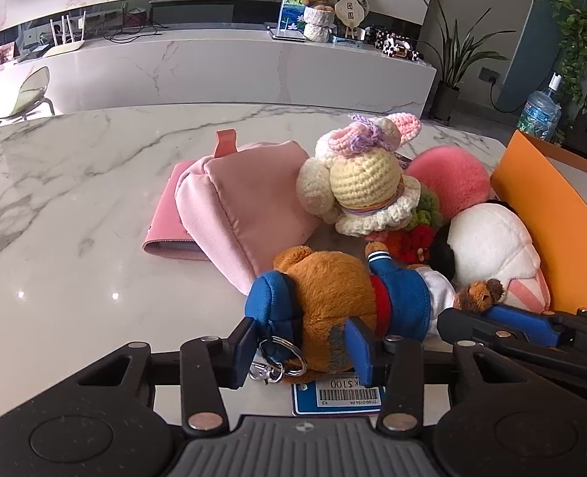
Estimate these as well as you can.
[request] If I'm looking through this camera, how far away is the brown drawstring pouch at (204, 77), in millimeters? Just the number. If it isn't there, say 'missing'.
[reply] missing
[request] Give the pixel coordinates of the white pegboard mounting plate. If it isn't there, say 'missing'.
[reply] missing
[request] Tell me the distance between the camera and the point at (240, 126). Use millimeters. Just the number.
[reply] 391
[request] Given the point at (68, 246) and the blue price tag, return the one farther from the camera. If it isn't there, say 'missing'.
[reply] point at (68, 246)
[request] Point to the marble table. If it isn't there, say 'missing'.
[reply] (58, 225)
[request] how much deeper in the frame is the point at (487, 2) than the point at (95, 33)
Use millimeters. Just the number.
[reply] 189
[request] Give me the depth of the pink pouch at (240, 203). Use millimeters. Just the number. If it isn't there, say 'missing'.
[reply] 193
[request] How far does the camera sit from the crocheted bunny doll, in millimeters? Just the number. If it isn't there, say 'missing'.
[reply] 197
